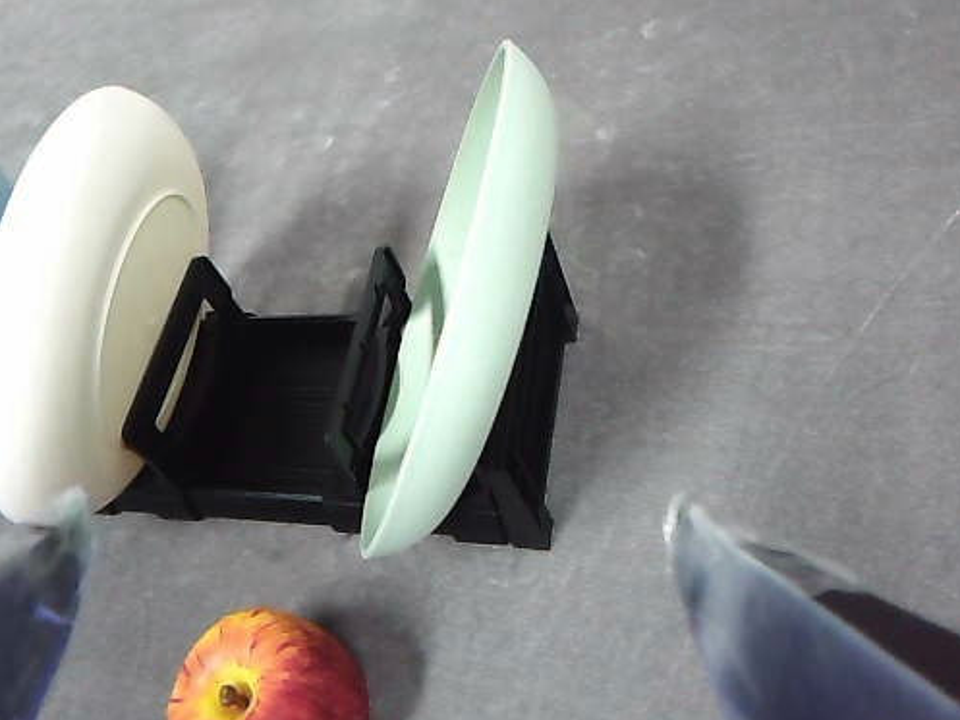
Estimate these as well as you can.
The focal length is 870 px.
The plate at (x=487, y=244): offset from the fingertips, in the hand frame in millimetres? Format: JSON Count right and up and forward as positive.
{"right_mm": 30, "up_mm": 12, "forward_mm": 127}
